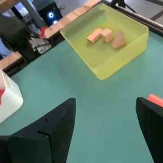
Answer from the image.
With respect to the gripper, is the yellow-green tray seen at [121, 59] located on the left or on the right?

Right

